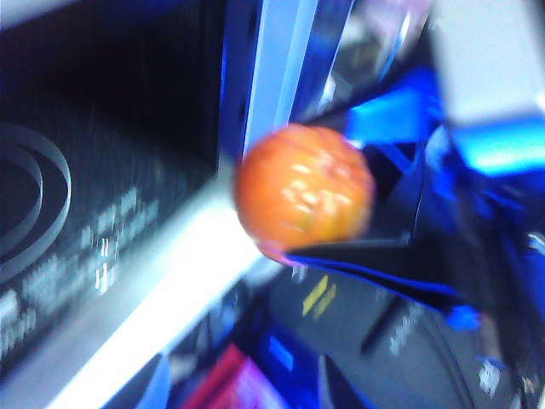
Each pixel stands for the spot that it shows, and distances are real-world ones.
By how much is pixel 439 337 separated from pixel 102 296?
1.758 feet

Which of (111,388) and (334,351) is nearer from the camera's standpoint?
(111,388)

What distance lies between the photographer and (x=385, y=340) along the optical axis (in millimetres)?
609

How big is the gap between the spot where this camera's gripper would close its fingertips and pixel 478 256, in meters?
0.10

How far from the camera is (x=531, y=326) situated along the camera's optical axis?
14.6 cm

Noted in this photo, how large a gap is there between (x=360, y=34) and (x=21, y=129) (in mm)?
450

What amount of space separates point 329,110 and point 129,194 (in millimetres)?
206

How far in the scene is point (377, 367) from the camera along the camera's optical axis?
1.920ft

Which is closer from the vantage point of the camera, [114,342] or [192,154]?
[114,342]

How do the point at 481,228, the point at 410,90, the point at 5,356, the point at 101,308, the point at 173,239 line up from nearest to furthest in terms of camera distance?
the point at 481,228 < the point at 410,90 < the point at 5,356 < the point at 101,308 < the point at 173,239

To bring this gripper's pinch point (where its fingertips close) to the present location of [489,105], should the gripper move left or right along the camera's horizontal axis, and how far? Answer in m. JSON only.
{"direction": "right", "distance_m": 0.072}

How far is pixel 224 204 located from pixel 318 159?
223 millimetres

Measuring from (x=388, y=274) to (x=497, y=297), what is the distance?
4.0 cm

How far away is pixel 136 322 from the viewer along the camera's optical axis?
0.33 metres

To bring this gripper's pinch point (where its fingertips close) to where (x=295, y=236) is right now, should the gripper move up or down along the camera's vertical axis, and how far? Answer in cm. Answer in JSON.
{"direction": "up", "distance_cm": 2.3}

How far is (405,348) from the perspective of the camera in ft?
2.00

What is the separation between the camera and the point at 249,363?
512mm

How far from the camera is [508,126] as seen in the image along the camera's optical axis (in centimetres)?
11.9

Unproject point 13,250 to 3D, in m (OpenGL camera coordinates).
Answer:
(-0.197, -0.034, -0.287)

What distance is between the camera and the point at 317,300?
0.62 meters

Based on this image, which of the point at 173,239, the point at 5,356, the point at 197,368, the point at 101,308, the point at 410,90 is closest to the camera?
the point at 410,90

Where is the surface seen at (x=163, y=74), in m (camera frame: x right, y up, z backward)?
(-0.091, 0.102, -0.303)

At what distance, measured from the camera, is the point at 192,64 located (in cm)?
27.8

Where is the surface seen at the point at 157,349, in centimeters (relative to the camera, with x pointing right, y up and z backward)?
(-10.3, -12.2, -32.7)

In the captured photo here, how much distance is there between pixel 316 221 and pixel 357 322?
48.3cm

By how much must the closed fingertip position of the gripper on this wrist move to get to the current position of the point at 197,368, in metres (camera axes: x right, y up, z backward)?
(-0.137, -0.254, -0.601)

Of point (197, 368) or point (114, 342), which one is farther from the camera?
point (197, 368)
